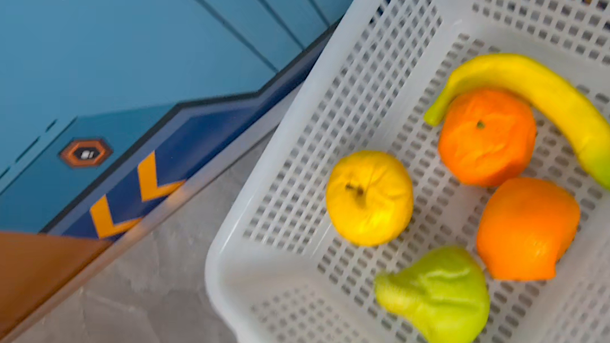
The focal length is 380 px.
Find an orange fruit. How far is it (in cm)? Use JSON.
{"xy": [527, 226], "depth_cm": 25.4}
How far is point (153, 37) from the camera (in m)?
0.319
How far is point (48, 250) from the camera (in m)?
0.473
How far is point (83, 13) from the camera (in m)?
0.277
